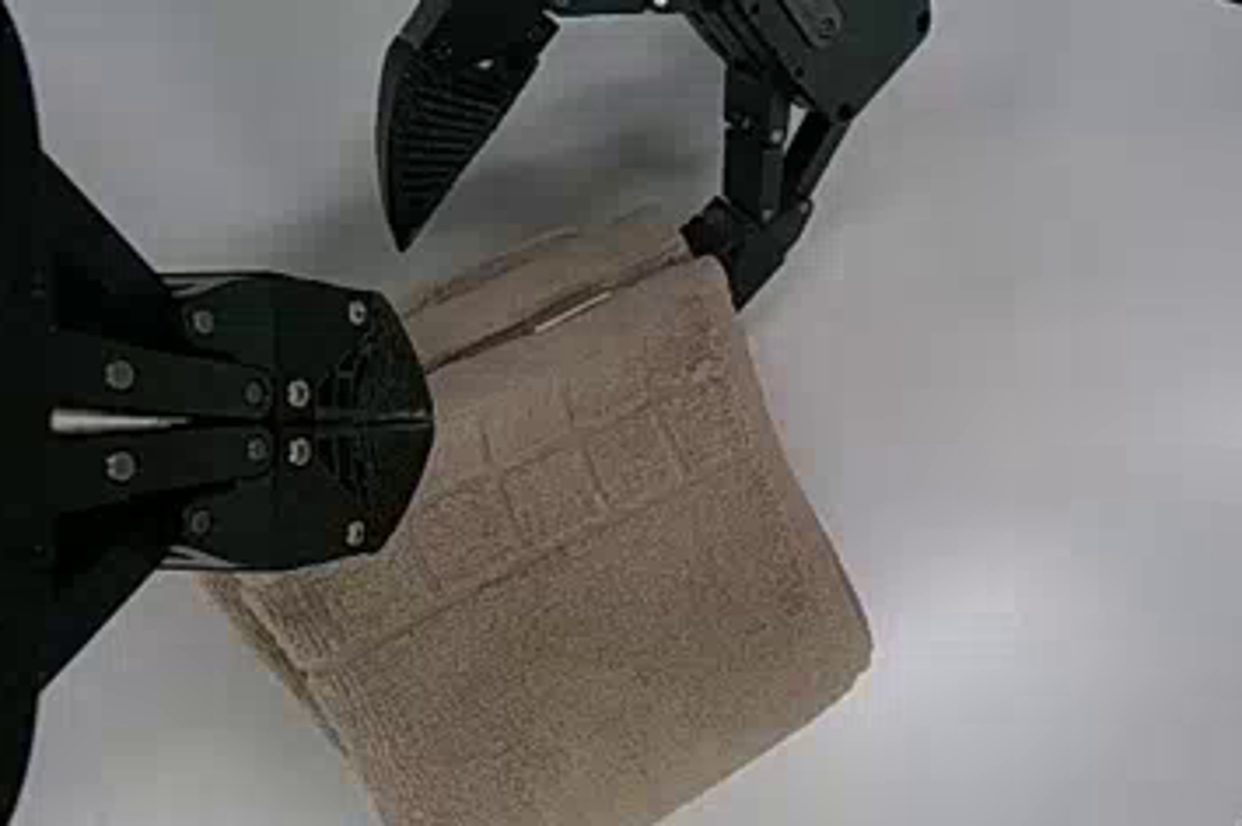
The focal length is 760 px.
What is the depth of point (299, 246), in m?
0.24
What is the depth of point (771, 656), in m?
0.28
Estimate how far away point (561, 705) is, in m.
0.25
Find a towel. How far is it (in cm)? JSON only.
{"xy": [596, 628], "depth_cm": 25.4}
